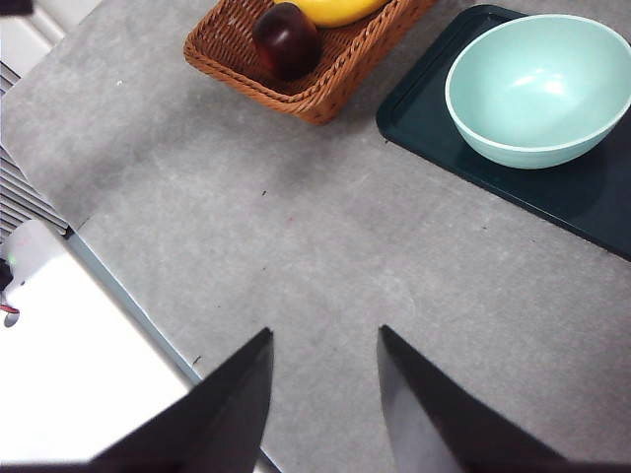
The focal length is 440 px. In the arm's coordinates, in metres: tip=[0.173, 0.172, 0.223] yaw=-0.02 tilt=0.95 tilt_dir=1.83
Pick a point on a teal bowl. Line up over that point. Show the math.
Teal bowl: at (537, 89)
Where the gripper would land: (435, 430)
Gap right in the picture ~ 0.113 m
Gap up in the picture ~ 0.245 m
Picture right, in the arm's axes = (cos(yaw), sin(yaw)) = (cos(-0.02), sin(-0.02)) = (1.000, -0.020)
Picture up, in the arm's axes = (-sin(yaw), cos(yaw)) = (0.020, 1.000)
Move = gap right * picture right + gap up * picture up = 0.113 * (1.000, -0.020) + 0.245 * (0.020, 1.000) = (0.118, 0.243) m
New position = tip + move = (0.173, 0.172) + (0.118, 0.243) = (0.291, 0.415) m
Length of the move = sqrt(0.118**2 + 0.243**2) = 0.270 m
Lined up before the move (within 0.02 m)? 0.270 >= 0.02, so no
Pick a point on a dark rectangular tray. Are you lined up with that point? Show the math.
Dark rectangular tray: at (582, 194)
Where the gripper would land: (435, 430)
Gap right in the picture ~ 0.122 m
Gap up in the picture ~ 0.150 m
Picture right, in the arm's axes = (cos(yaw), sin(yaw)) = (cos(-0.02), sin(-0.02)) = (1.000, -0.020)
Picture up, in the arm's axes = (-sin(yaw), cos(yaw)) = (0.020, 1.000)
Move = gap right * picture right + gap up * picture up = 0.122 * (1.000, -0.020) + 0.150 * (0.020, 1.000) = (0.125, 0.148) m
New position = tip + move = (0.173, 0.172) + (0.125, 0.148) = (0.298, 0.320) m
Length of the move = sqrt(0.125**2 + 0.148**2) = 0.194 m
Lined up (within 0.02 m)? 0.194 >= 0.02, so no
